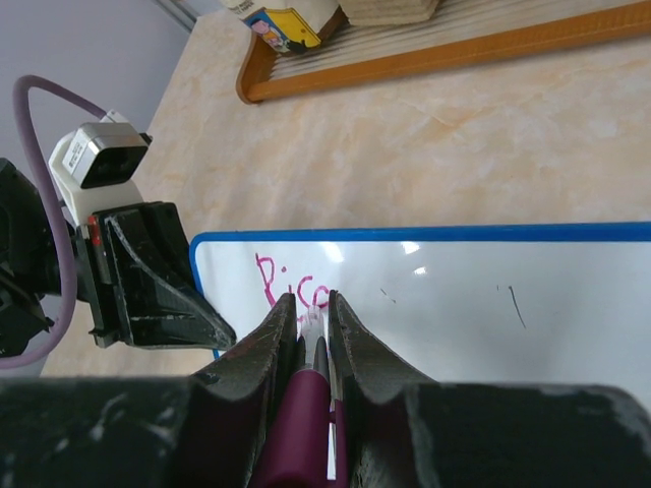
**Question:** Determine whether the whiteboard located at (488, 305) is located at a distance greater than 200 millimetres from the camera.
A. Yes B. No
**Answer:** B

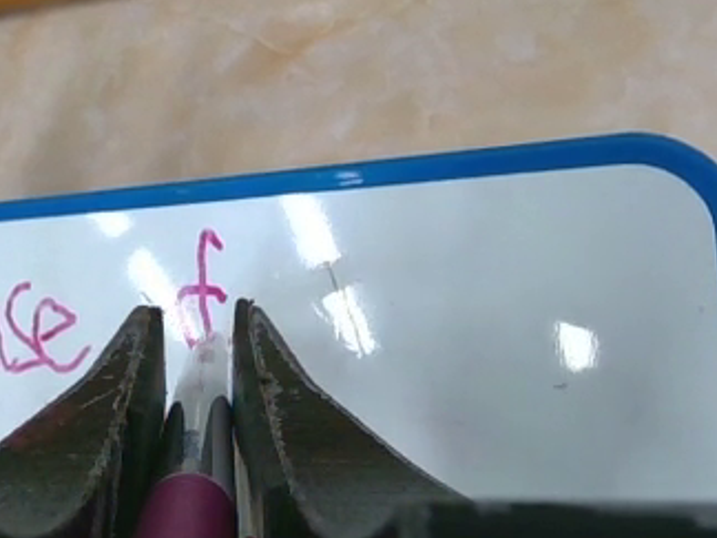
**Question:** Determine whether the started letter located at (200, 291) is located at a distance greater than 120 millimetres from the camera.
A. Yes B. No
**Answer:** A

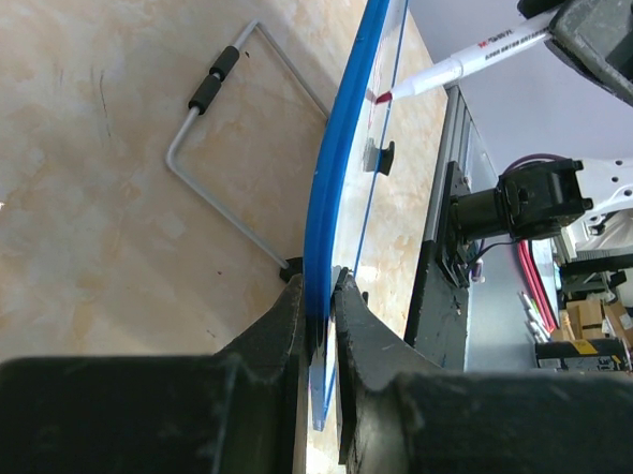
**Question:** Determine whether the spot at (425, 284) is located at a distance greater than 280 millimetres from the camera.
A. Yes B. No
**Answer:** A

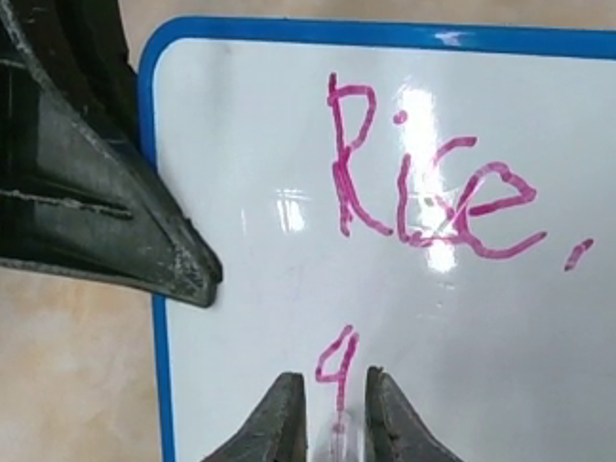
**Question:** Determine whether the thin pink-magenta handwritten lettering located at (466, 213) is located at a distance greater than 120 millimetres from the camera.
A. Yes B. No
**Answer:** A

